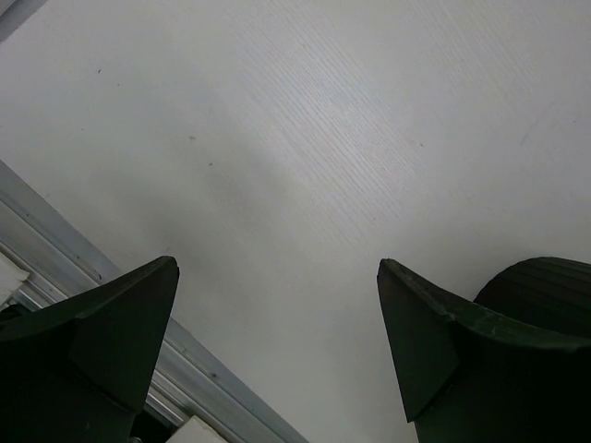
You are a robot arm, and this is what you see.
In camera coordinates, the point at <292, 332> has a depth of 14.6 inches.
Of the two, the point at <429, 259> and the point at <212, 19>, the one nearest the camera is the point at <212, 19>.
The distance from the camera to the point at <242, 351> is 14.5 inches.
The camera is separated from the point at <327, 57> by 12.9 inches.
The point at <366, 353> has a depth from the camera of 15.2 inches.
